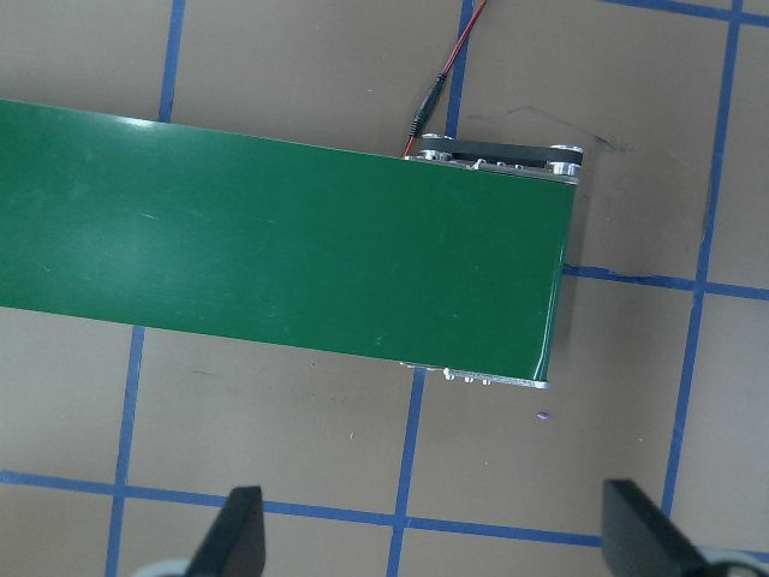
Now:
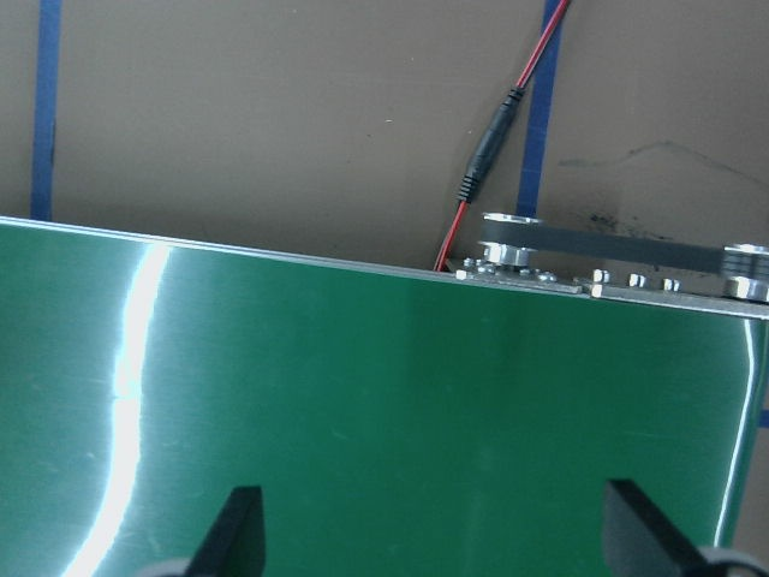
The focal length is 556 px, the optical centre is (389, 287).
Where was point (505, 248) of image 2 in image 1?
[434, 152]
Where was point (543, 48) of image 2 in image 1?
[457, 51]
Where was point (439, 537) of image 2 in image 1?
[395, 302]
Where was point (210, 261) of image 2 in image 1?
[276, 146]
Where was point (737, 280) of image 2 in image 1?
[553, 164]
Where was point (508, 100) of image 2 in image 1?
[438, 79]
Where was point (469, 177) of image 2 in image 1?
[415, 121]
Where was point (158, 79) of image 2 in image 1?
[237, 63]
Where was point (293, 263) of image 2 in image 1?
[320, 147]
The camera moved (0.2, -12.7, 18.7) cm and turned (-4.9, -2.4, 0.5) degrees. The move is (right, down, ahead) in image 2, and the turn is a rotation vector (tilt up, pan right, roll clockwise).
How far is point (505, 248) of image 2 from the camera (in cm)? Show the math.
In image 1: (434, 152)
Lens distortion: small
With the camera's turn undone = (434, 152) rotated by (4.9, 2.4, -0.5) degrees = (458, 99)
Disparity in y = 99 - 248 = -149 px
Pixels from centre = 99 - 287 = -188 px
Depth = (focal length · move down - pixels from centre · move ahead) / disparity = (556 · (-12.7) - (-188) · 18.7) / (-149) = (-7061.2 - (-3515.6)) / (-149) = -3545.6 / (-149) = 23.8 cm
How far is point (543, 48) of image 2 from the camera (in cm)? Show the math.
In image 1: (457, 51)
Lens distortion: small
With the camera's turn undone = (457, 51) rotated by (4.9, 2.4, -0.5) degrees = (482, -10)
Disparity in x = 482 - 543 = -61 px
Pixels from centre = 482 - 389 = 93 px
Depth = (focal length · move right - pixels from centre · move ahead) / disparity = (556 · 0.2 - 93 · 18.7) / (-61) = (111.2 - 1739.1) / (-61) = -1627.9 / (-61) = 26.7 cm
